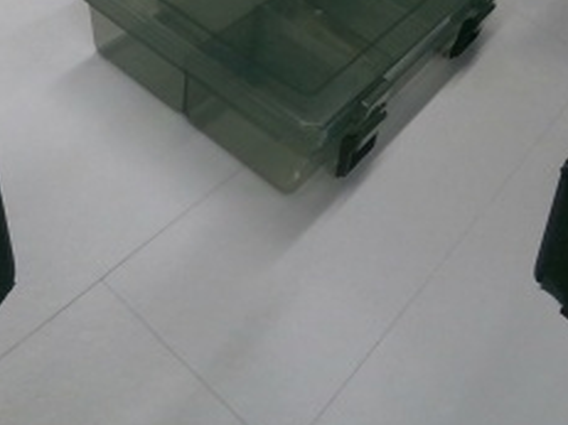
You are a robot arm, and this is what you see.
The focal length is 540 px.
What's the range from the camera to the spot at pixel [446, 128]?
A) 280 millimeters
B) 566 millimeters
A
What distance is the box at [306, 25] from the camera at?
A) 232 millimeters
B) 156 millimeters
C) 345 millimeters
A
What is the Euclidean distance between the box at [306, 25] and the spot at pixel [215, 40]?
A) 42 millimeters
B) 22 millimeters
A
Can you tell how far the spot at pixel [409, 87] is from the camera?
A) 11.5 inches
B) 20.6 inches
A
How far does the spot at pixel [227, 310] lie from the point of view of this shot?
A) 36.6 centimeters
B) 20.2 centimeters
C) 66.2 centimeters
B
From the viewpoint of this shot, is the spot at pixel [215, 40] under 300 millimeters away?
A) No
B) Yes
B
